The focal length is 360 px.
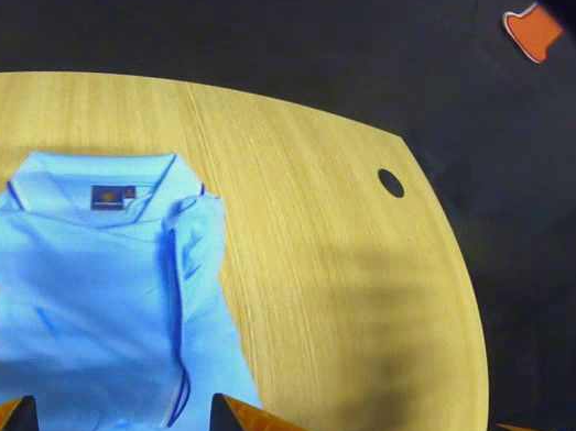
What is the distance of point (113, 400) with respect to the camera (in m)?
0.18

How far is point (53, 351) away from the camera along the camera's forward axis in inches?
7.12

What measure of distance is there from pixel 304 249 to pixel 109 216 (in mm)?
195

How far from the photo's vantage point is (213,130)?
40.1 cm

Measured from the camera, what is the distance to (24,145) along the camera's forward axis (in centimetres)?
26.3

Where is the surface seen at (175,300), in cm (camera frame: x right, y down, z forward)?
(-7.9, 6.9, 23.5)

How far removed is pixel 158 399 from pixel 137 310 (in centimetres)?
7.5

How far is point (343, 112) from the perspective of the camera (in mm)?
587

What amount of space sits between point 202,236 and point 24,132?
22.2 centimetres

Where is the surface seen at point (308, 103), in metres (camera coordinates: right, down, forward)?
(0.049, -0.200, 0.551)

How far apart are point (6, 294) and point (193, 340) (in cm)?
14.7

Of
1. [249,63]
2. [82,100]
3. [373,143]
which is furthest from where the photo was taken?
[373,143]

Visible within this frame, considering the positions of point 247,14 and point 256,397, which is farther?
point 247,14

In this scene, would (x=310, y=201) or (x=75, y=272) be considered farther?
(x=310, y=201)

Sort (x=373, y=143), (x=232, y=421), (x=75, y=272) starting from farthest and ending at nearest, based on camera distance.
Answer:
(x=373, y=143)
(x=75, y=272)
(x=232, y=421)

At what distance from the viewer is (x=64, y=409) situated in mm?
163

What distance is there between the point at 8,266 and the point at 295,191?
1.002 ft

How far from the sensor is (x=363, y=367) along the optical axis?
1.060 ft

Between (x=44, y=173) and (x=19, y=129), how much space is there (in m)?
0.10

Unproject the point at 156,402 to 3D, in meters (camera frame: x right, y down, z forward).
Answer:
(-0.078, 0.145, 0.195)

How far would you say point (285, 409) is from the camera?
0.836ft

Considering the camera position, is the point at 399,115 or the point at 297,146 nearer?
the point at 297,146

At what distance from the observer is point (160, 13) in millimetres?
342
